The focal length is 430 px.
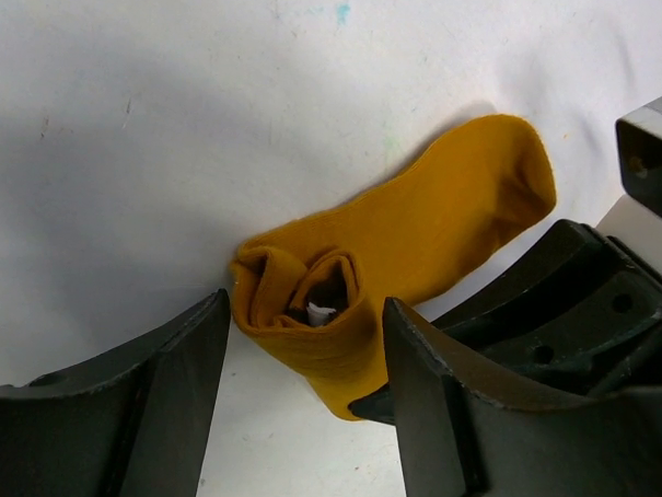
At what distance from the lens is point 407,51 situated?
17.4 centimetres

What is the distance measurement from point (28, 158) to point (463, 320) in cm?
16.9

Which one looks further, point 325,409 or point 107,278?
point 325,409

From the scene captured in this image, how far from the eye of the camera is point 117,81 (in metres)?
0.11

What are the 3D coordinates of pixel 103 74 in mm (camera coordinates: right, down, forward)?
(-59, -45, 109)

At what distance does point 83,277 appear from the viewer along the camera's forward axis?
122 mm

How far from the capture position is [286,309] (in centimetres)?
15.8

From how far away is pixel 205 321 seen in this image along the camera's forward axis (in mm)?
119

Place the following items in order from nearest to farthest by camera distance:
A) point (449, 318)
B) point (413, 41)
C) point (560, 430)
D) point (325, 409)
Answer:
1. point (560, 430)
2. point (413, 41)
3. point (449, 318)
4. point (325, 409)

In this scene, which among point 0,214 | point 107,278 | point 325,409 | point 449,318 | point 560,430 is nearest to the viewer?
point 560,430

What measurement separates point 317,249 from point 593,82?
9.59 inches

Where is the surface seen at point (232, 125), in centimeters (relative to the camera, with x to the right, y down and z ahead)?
(-3.1, -3.9, 13.6)

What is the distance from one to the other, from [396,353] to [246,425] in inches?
3.79

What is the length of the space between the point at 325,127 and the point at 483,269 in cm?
16.2

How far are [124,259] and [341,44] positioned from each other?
0.341ft

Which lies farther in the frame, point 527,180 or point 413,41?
point 527,180

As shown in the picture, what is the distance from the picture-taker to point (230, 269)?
153mm

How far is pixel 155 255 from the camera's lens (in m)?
0.13

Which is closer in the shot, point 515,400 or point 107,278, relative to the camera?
point 515,400

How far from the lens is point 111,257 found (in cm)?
12.5

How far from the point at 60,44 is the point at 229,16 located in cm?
4.6

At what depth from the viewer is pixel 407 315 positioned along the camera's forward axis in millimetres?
121

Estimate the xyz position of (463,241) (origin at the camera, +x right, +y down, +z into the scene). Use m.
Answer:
(0.072, -0.004, 0.234)
